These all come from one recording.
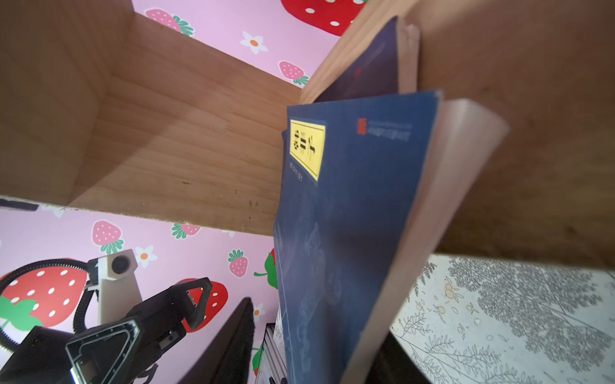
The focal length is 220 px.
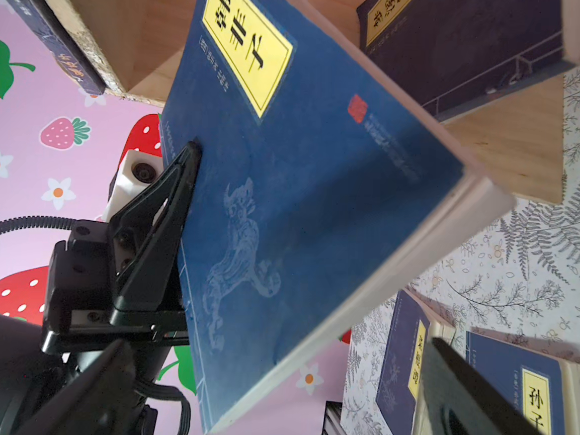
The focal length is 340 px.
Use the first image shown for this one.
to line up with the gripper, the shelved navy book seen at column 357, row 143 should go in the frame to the left.
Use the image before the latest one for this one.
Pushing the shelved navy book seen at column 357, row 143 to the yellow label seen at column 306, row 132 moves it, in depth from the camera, farther
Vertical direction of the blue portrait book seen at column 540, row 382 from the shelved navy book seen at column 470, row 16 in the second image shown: down
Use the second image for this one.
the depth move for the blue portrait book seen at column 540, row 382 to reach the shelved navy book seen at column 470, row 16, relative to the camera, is closer
